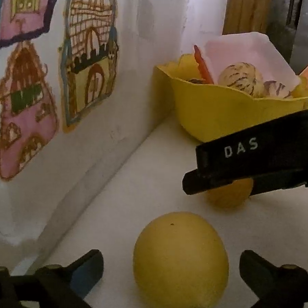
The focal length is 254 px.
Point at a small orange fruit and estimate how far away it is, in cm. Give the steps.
Location: (228, 196)
Opposite edges: (209, 204), (251, 189)
Size in pixels = √((251 − 209)² + (204 − 189)²) = 45 px
Actual size ≈ 4.1 cm
Distance = focal length × actual size ÷ size in pixels = 254 × 4.1 ÷ 45 = 23.1 cm
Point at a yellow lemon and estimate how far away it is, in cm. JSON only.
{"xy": [181, 264], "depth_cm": 11.6}
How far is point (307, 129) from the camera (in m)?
0.103
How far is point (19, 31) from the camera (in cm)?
7.2
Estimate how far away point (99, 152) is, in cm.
19.9
